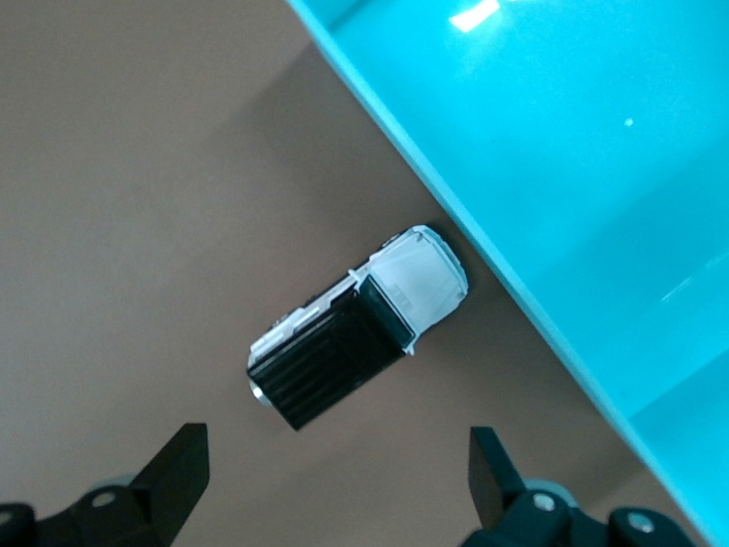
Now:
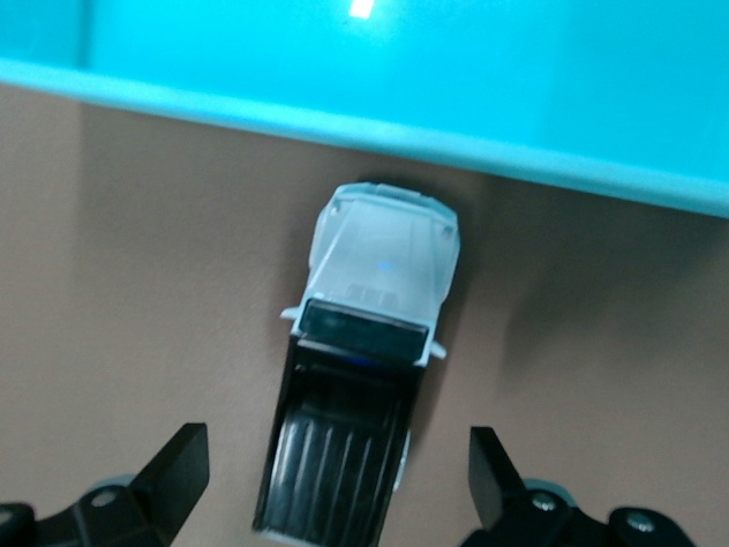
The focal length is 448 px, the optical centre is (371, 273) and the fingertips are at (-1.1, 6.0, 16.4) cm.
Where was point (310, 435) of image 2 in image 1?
[321, 345]
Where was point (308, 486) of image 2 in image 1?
[297, 370]
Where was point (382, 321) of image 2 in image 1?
[396, 314]
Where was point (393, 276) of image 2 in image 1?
[418, 297]
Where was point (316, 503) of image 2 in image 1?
[293, 382]
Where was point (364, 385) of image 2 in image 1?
[369, 341]
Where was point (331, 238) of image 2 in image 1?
[403, 252]
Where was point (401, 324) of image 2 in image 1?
[404, 323]
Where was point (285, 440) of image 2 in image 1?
[305, 338]
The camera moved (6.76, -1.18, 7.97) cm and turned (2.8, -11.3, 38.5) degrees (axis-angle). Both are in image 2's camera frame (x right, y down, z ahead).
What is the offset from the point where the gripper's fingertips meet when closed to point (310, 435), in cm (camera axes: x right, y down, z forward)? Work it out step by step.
In image 1: (321, 345)
Lens distortion: small
With the camera's turn undone = (321, 345) rotated by (-2.8, 11.3, -38.5) degrees = (467, 354)
Disparity in x = 467 - 310 = 157 px
Pixels from centre = 467 - 371 = 96 px
Depth = (focal length × move right - pixels from centre × move ahead) / disparity = (448 × 6.76 - 96 × 7.97) / 157 = (3028.48 - 765.12) / 157 = 2263.36 / 157 = 14.4 cm
Right of the camera = (x - centre x) × depth / focal length = (310 - 371) × 14.4 / 448 = -2.0 cm
Down from the camera = (y - centre y) × depth / focal length = (435 - 273) × 14.4 / 448 = 5.2 cm
From the fingertips = (right, down, depth) - fingertips = (-2.0, 5.2, 14.4) - (-1.1, 6.0, 16.4) = (-0.9, -0.8, -2.0) cm
Between the fingers? yes
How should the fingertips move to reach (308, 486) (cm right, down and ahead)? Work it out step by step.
In image 1: (297, 370)
Lens distortion: small
With the camera's turn undone = (297, 370) rotated by (-2.8, 11.3, -38.5) degrees = (464, 388)
Disparity in x = 464 - 308 = 156 px
Pixels from centre = 464 - 371 = 93 px
Depth = (focal length × move right - pixels from centre × move ahead) / disparity = (448 × 6.76 - 93 × 7.97) / 156 = (3028.48 - 741.21) / 156 = 2287.27 / 156 = 14.7 cm
Right of the camera = (x - centre x) × depth / focal length = (308 - 371) × 14.7 / 448 = -2.1 cm
Down from the camera = (y - centre y) × depth / focal length = (486 - 273) × 14.7 / 448 = 7.0 cm
From the fingertips = (right, down, depth) - fingertips = (-2.1, 7.0, 14.7) - (-1.1, 6.0, 16.4) = (-1.0, 1.0, -1.7) cm
Between the fingers? yes
